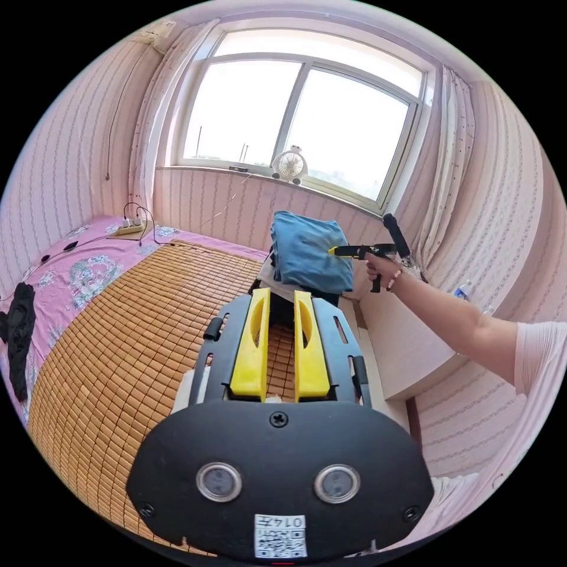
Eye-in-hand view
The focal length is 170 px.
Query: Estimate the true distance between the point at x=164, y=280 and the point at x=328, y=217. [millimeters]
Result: The estimated distance from the point at x=328, y=217 to the point at x=164, y=280 is 1178 mm.
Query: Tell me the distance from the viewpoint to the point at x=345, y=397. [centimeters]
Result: Measured from the camera, the point at x=345, y=397 is 5.6 cm away.
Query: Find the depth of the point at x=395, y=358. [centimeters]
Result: The camera is separated from the point at x=395, y=358 by 93.7 cm.
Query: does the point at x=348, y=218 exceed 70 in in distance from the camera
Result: Nope.
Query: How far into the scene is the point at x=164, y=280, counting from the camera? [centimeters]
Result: From where the picture was taken, the point at x=164, y=280 is about 58.0 cm away.
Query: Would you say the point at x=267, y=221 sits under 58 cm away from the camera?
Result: Nope.
